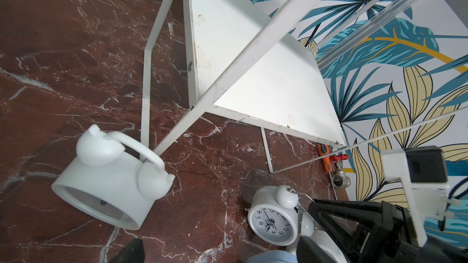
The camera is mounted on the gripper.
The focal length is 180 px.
Q: With one ping from a sonar on the camera, would it pick up the echo off the small white twin-bell clock at (269, 223) after the one off the large white twin-bell clock at (106, 191)?
A: yes
Q: The arm must reach the large white twin-bell clock at (106, 191), starting from the small white twin-bell clock at (269, 223); which direction across the image is that, right or left?
A: left
Q: From the camera's view, does putting your hand on the left side of the large white twin-bell clock at (106, 191) and pushing move the large white twin-bell clock at (106, 191) toward the small white twin-bell clock at (269, 223)?
A: yes
Q: Suppose you list the objects from nearest to farthest relative to the camera. Is the small white twin-bell clock at (269, 223) listed earlier than the large white twin-bell clock at (106, 191)?
A: no
